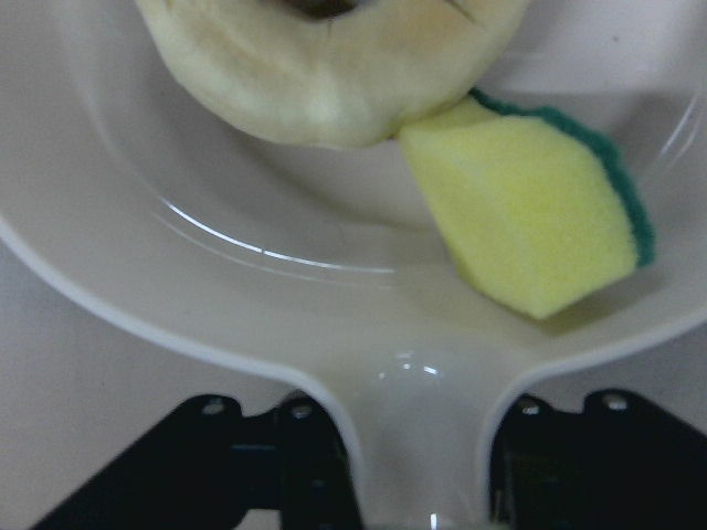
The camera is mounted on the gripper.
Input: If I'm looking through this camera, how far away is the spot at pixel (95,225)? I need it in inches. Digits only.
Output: 5.8
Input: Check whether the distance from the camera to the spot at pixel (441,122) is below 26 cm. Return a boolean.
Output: True
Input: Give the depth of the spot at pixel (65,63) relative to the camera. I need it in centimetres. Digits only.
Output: 15.2
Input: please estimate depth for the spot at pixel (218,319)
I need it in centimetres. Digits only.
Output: 14.2
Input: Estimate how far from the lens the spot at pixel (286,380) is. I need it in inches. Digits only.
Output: 4.9
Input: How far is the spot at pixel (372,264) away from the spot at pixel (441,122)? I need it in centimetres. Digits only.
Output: 5.4
